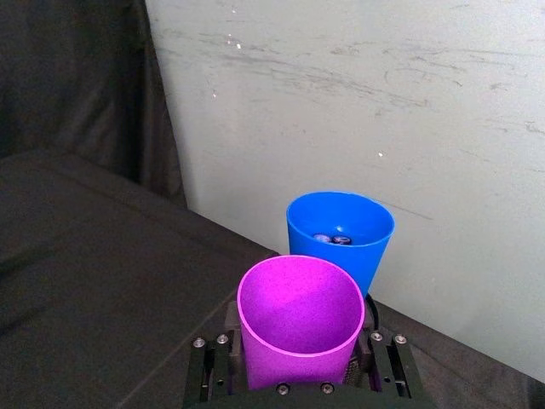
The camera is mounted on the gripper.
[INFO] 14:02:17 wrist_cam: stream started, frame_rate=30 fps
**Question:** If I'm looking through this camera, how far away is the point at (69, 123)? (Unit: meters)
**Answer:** About 0.710 metres

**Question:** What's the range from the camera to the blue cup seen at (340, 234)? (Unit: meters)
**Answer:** About 0.228 metres

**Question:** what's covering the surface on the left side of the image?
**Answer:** black cloth

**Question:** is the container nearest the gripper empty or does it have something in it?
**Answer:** It looks empty.

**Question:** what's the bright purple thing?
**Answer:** a cup

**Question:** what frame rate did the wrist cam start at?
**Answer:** 30 fps

